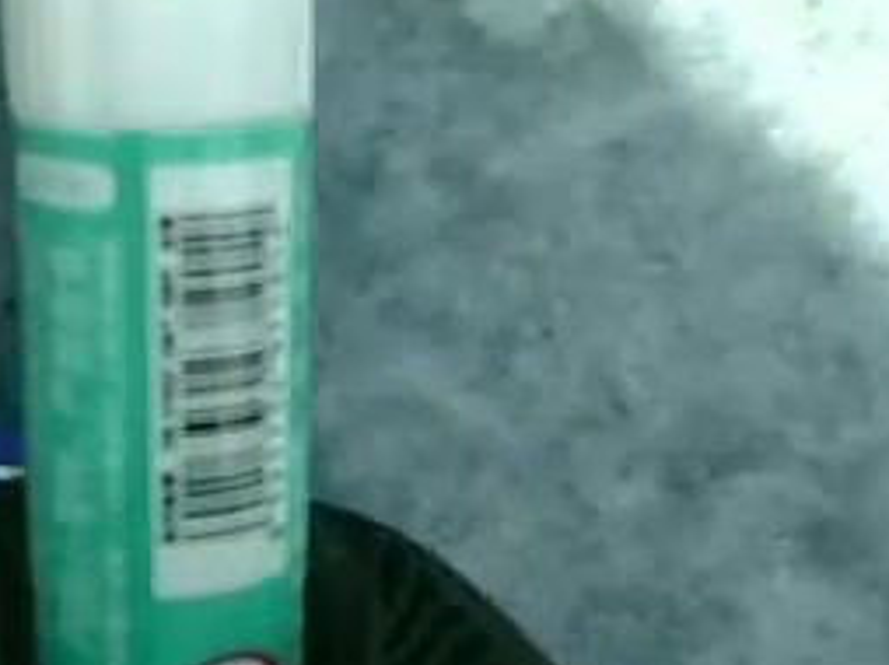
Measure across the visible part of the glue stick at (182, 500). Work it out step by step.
Physical size ≈ 1.9 cm
Edge pixels: (29, 500), (306, 500)
Size in the image = 306 - 29 = 277 px
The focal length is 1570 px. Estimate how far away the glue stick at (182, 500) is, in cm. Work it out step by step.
Distance from the camera = focal length * physical size / size in the image = 1570 * 1.9 / 277 = 10.8 cm
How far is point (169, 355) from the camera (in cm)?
10.4
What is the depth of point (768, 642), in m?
0.15
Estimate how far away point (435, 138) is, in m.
0.13
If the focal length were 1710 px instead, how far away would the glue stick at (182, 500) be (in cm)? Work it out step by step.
Distance from the camera = focal length * physical size / size in the image = 1710 * 1.9 / 277 = 11.7 cm
